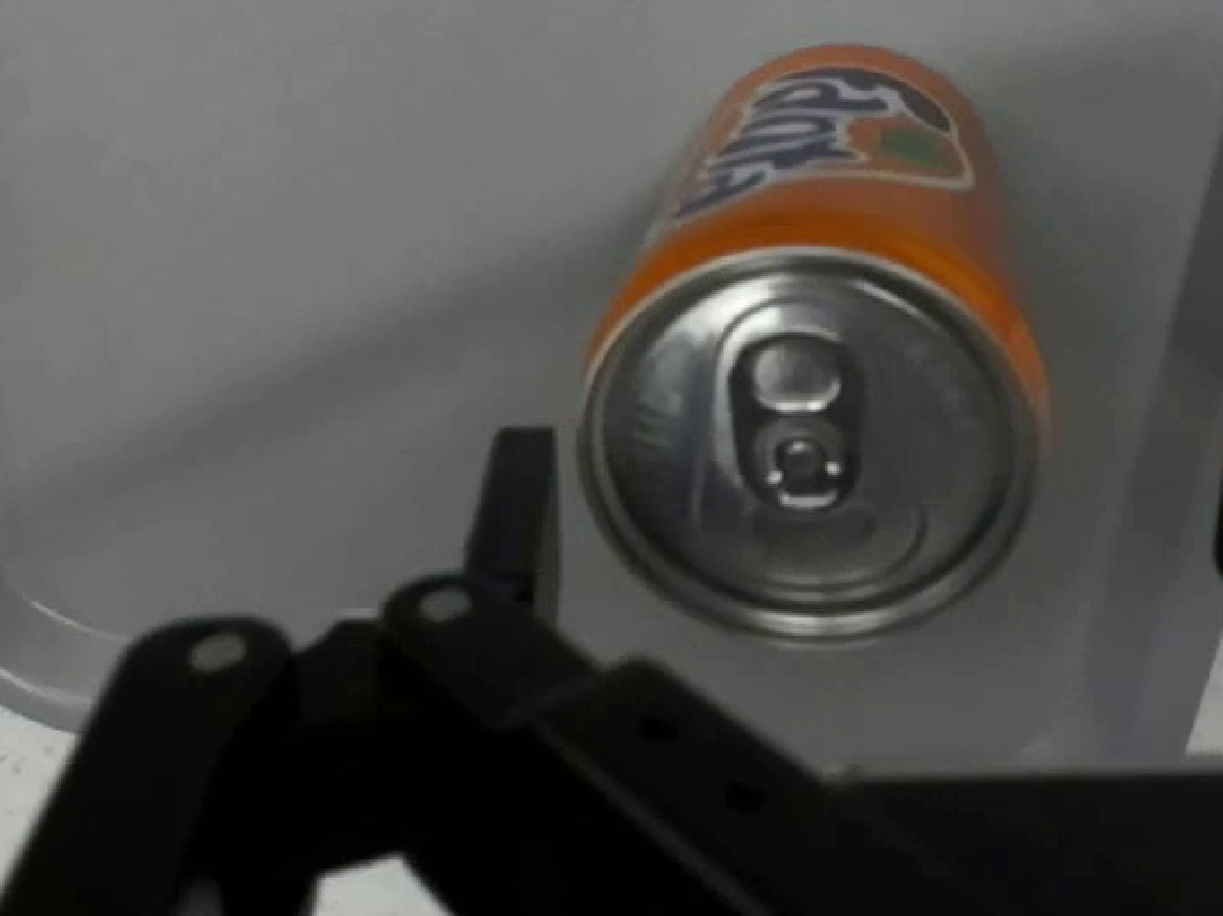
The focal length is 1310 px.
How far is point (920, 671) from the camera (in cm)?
28.8
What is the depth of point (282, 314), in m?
0.281
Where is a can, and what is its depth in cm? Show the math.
Location: (815, 414)
Edge pixels: (643, 255), (1040, 453)
Span in the image = √((1040 - 643)² + (453 - 255)²) = 444 px
Real span ≈ 5.1 cm
Distance = focal length · real span / span in the image = 1310 · 5.1 / 444 = 15.0 cm
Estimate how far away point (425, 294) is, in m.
0.272
